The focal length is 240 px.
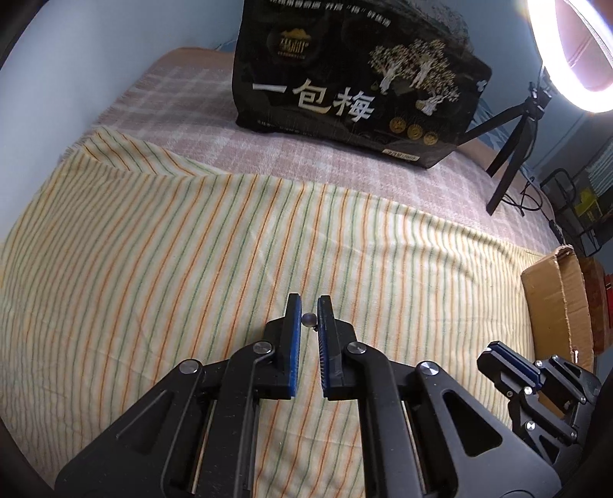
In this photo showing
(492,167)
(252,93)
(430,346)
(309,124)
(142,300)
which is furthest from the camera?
(492,167)

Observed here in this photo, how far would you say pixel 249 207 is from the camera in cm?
16.4

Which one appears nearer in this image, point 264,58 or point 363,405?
point 363,405

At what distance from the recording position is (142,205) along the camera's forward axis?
144 millimetres

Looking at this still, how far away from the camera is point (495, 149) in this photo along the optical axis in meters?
0.427

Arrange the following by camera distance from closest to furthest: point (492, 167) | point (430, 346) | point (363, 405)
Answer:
point (363, 405) < point (430, 346) < point (492, 167)

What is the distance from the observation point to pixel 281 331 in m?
0.091

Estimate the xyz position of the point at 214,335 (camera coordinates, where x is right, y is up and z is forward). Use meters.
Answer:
(-0.054, -0.054, 0.123)

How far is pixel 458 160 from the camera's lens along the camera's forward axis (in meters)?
0.290

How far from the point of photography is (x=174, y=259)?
13.5 cm

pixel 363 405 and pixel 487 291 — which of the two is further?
pixel 487 291

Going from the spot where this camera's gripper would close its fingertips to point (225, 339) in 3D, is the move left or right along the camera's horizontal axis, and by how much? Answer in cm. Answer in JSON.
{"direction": "left", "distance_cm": 4.7}

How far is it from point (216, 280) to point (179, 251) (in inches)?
1.29

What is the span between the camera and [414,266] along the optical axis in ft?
0.581

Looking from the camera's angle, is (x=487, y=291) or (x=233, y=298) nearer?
(x=233, y=298)

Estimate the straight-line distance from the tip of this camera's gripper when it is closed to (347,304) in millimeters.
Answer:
35

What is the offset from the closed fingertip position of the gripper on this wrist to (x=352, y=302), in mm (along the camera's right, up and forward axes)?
(31, -6, 22)

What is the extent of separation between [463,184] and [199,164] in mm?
314

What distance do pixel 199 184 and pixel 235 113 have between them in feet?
0.355

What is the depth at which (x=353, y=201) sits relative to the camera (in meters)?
0.191

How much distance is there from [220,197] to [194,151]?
6.3cm

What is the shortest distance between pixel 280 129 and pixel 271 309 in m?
0.168

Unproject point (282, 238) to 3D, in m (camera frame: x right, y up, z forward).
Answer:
(-0.017, 0.002, 0.161)

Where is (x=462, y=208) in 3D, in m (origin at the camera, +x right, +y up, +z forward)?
(0.182, 0.040, 0.233)

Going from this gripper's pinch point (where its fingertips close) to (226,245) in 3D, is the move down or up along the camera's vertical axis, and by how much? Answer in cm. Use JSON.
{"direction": "up", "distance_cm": 3.2}

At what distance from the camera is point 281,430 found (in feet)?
0.345

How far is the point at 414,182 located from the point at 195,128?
234mm
